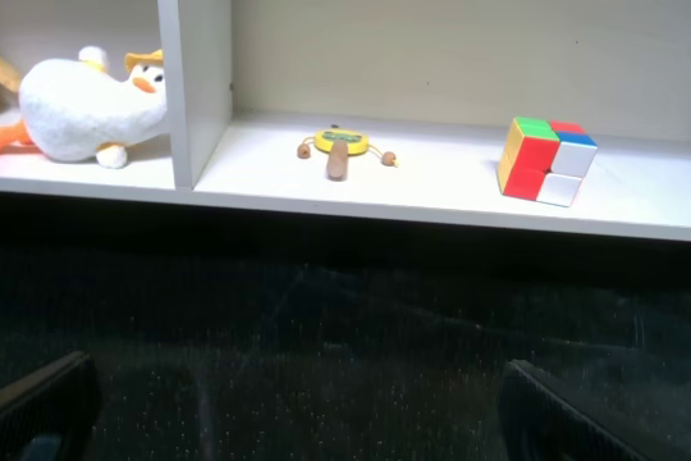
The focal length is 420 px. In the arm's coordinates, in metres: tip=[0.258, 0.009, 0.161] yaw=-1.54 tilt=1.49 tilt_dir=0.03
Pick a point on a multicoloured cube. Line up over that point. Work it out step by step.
Multicoloured cube: pixel (549, 151)
Where the gripper would land: below the image
Offset right in the image ≈ 0.177 m
Offset up in the image ≈ 0.220 m
Image right, in the arm's axes = (cos(yaw), sin(yaw)) = (cos(-1.54), sin(-1.54)) = (0.031, -1.000)
Image up, in the arm's axes = (-sin(yaw), cos(yaw)) = (1.000, 0.031)
Move = offset right × image right + offset up × image up = 0.177 × (0.031, -1.000) + 0.220 × (1.000, 0.031) = (0.225, -0.170) m
Target = tip + move = (0.258, 0.009) + (0.225, -0.170) = (0.483, -0.161) m
Length of the move = √(0.225² + (-0.170)²) = 0.282 m
Lined up already (within 0.02 m)? 0.282 ≥ 0.02, so no
